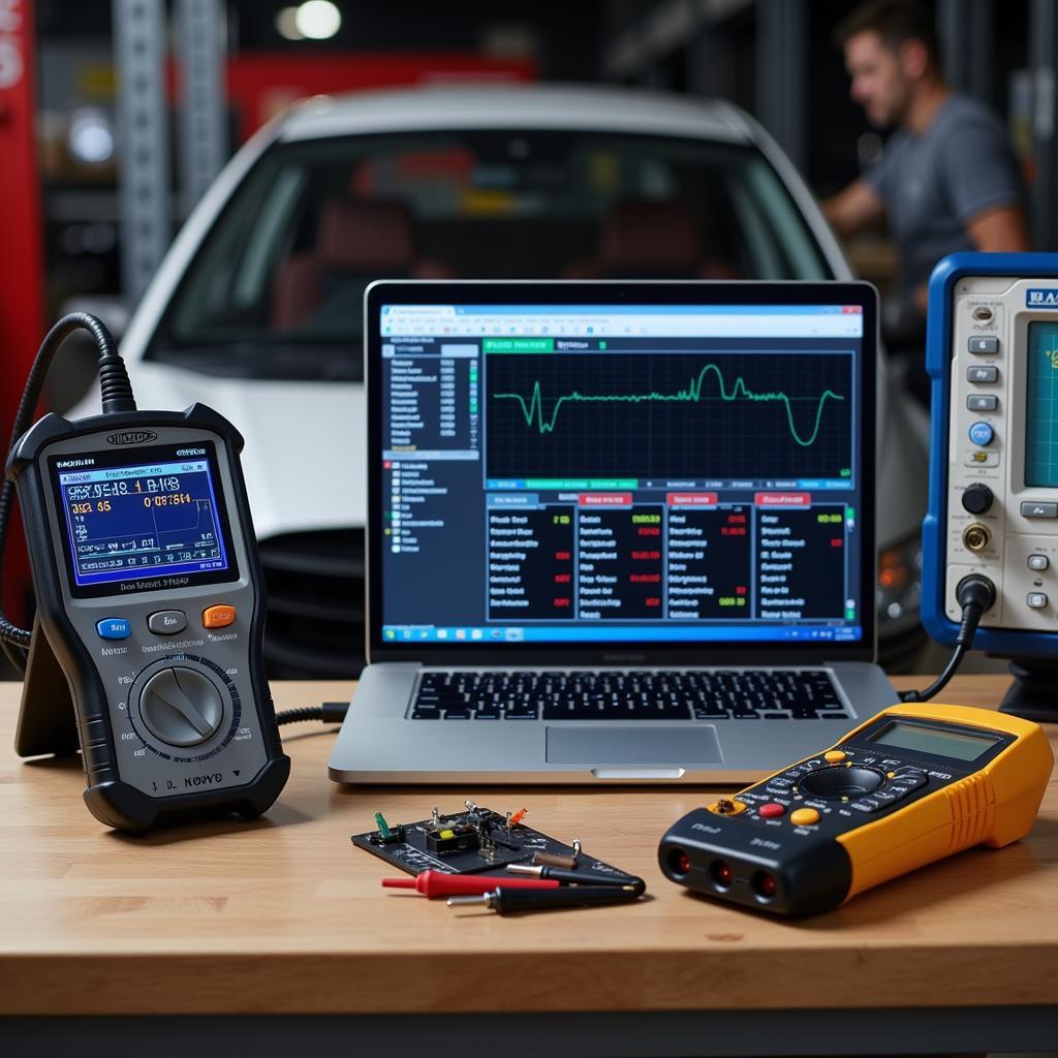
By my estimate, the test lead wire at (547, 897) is 4.1 ft from the camera.
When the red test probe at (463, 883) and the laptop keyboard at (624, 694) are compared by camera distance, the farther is the laptop keyboard.
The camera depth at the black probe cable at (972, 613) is 5.0 ft.
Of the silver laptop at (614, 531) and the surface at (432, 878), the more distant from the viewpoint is the silver laptop at (614, 531).
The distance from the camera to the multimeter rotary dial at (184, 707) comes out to 4.5 ft.
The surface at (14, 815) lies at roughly 4.5 ft from the camera.
